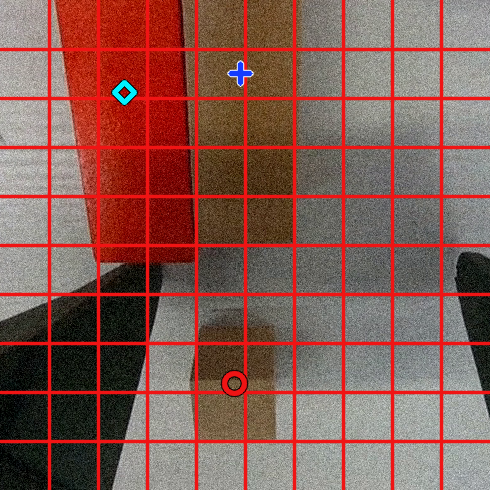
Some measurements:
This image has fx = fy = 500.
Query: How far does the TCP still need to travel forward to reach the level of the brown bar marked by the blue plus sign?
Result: about 0.6 cm
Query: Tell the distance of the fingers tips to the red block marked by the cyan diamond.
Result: about 7.1 cm
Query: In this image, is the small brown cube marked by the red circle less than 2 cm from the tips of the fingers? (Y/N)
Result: N
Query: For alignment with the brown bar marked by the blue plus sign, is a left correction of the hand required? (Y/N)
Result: Y
